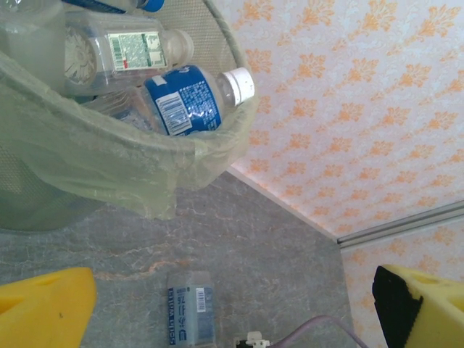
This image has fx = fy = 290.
If the robot picked up the blue-capped bottle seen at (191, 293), would it need to carry it left or right to reach the bin seen at (71, 159)?
left

If the blue-capped bottle is your reference, is the bin seen at (71, 159) up or down in this image?
up

The bin seen at (71, 159) is the goal; which way does the blue-capped bottle move relative to the camera: farther or closer?
closer

